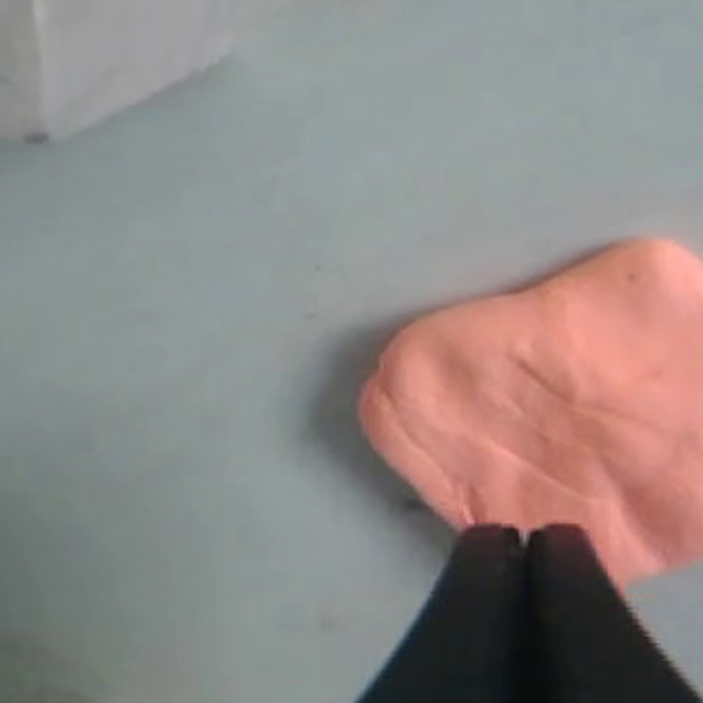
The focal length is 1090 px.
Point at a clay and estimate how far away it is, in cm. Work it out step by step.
Position in the image: (599, 400)
Opposite edges: (527, 290), (634, 579)
Span in the image = sqrt((634 - 527)^2 + (579 - 290)^2) = 308 px
Actual span: about 5.1 cm
Distance = focal length * actual span / span in the image = 1090 * 5.1 / 308 = 18.0 cm
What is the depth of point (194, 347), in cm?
18.3
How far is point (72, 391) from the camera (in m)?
0.19
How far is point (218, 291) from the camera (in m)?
0.18
